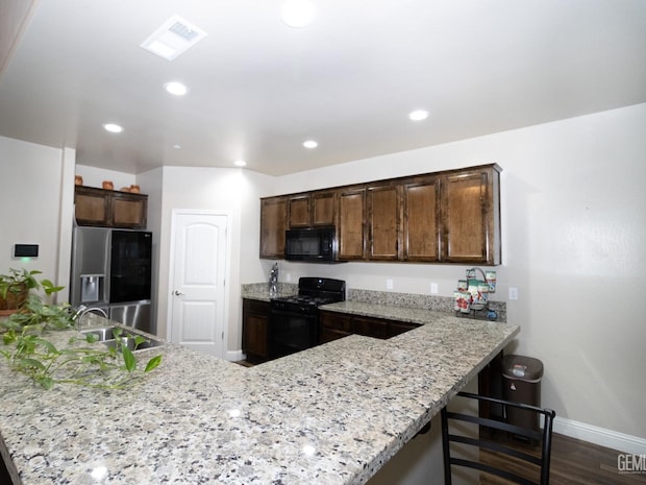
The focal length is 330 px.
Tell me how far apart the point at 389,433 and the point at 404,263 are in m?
2.88

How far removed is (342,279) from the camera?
421 centimetres

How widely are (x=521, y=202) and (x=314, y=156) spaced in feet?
7.48

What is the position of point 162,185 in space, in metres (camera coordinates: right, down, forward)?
(-2.17, -0.77, 4.45)

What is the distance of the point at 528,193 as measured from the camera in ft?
9.74

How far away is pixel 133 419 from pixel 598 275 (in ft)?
10.7

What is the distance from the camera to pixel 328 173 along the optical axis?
14.5ft

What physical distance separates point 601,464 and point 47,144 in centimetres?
585

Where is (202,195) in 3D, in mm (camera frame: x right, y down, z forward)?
(-1663, -648, 4555)

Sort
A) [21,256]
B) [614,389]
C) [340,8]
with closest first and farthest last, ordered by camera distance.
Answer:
[340,8] → [614,389] → [21,256]

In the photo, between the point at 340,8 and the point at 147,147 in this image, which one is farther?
the point at 147,147

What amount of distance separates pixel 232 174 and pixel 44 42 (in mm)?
2769

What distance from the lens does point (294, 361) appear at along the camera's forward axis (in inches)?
55.6

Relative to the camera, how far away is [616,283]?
101 inches

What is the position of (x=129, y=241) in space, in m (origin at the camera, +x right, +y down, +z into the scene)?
(-2.44, -0.01, 4.17)

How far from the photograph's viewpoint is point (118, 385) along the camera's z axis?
112cm

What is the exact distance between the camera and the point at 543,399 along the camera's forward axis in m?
2.84

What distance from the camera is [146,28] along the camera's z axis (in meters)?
1.75

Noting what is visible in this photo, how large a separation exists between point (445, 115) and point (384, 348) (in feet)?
6.81

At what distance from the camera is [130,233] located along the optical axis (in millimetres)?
4177

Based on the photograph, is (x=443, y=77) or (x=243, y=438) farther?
(x=443, y=77)

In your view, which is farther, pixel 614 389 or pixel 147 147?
pixel 147 147

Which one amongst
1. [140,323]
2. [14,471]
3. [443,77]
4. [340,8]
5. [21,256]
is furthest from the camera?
[140,323]
